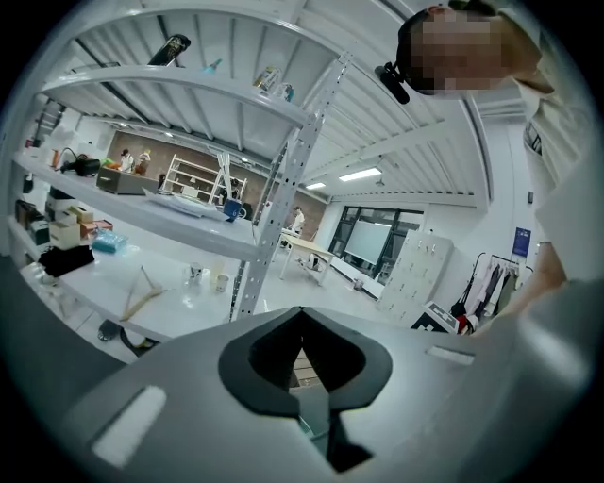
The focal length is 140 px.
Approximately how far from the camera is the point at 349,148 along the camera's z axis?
2.473 meters

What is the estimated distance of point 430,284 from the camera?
1.937 metres

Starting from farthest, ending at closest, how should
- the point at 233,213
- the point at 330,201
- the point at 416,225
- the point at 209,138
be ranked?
the point at 330,201
the point at 416,225
the point at 209,138
the point at 233,213

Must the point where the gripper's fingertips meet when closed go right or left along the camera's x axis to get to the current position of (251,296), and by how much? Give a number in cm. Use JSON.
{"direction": "left", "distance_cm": 16.5}

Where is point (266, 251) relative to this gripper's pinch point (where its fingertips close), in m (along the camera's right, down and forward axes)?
(-0.108, -0.018, 0.284)

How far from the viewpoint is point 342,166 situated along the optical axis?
2.984 meters

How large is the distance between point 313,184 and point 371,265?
3.166 metres

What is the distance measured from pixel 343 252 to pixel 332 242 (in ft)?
1.840

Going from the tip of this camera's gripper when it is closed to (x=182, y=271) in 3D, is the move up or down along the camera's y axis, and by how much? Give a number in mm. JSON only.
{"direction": "down", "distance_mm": 139}

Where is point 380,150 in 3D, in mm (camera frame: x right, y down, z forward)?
(1279, -1447, 1933)

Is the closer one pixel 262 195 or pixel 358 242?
pixel 262 195

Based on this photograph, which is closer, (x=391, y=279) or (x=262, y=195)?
(x=262, y=195)

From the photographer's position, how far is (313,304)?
2.196 metres

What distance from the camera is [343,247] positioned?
16.160 feet

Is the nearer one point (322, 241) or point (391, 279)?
point (391, 279)

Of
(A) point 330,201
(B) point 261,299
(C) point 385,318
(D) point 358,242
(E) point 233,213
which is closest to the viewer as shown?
(E) point 233,213

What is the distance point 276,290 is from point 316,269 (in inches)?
78.61

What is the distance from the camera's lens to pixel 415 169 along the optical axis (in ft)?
6.989

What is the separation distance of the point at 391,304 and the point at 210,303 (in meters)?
3.106

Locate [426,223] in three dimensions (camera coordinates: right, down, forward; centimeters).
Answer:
(283.3, -36.5, 265.4)

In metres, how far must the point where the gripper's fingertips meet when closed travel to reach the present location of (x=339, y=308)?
2.560

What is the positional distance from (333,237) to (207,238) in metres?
5.096

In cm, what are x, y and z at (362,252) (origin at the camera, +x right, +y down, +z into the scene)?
(196.6, 43.4, 440.8)

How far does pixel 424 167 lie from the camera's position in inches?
76.60

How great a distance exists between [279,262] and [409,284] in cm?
294.9

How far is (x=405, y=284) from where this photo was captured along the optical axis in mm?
2362

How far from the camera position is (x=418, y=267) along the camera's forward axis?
222.2cm
